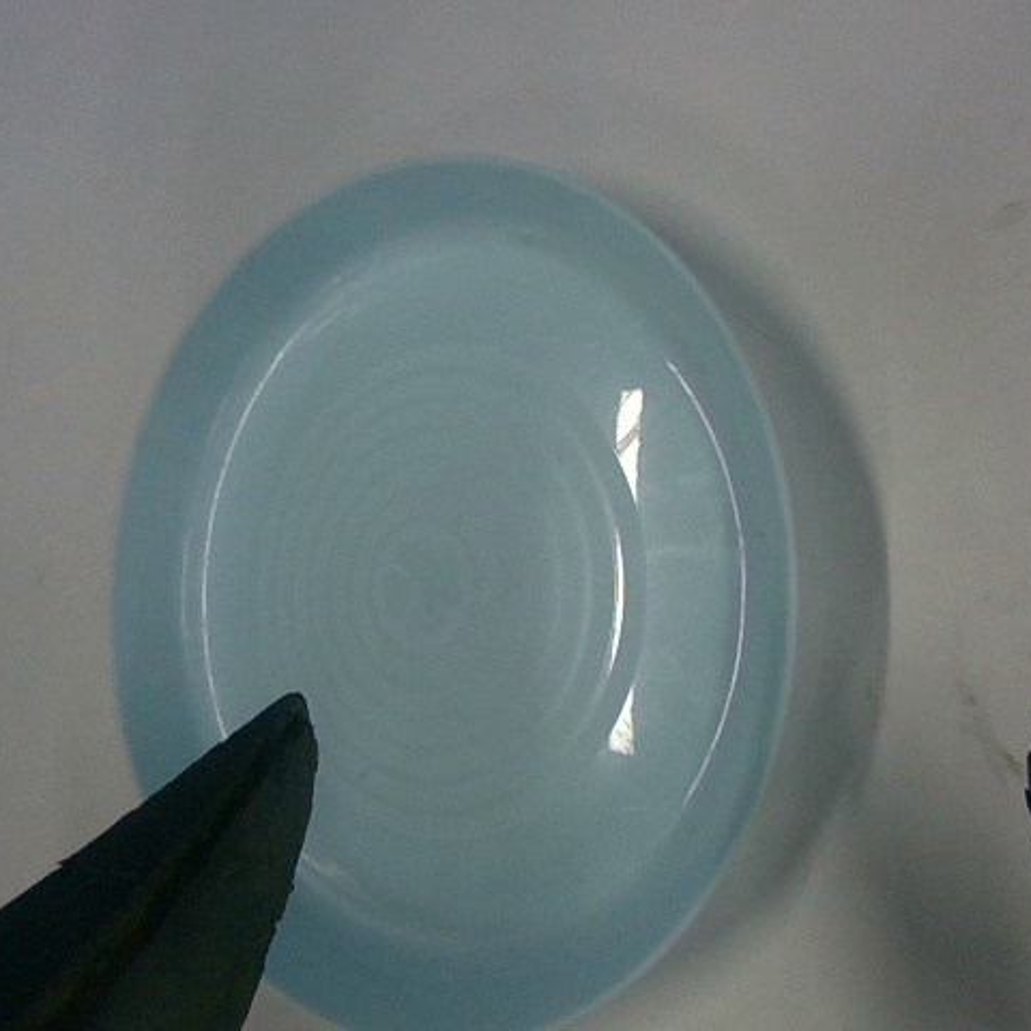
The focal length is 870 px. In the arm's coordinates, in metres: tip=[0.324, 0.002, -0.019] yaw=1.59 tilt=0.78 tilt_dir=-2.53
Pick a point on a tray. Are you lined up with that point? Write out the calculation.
Tray: pixel (460, 583)
Where the gripper would land if it went straight down: (806, 694)
Offset right in the image ≈ -0.075 m
Offset up in the image ≈ 0.020 m
Image right, in the arm's axes = (cos(yaw), sin(yaw)) = (cos(1.59), sin(1.59)) = (-0.019, 1.000)
Image up, in the arm's axes = (-sin(yaw), cos(yaw)) = (-1.000, -0.019)
Move = offset right × image right + offset up × image up = -0.075 × (-0.019, 1.000) + 0.020 × (-1.000, -0.019) = (-0.019, -0.075) m
Target = tip + move = (0.324, 0.002) + (-0.019, -0.075) = (0.305, -0.073) m
Length of the move = √((-0.019)² + (-0.075)²) = 0.077 m
Lined up (within 0.02 m)? 0.077 ≥ 0.02, so no
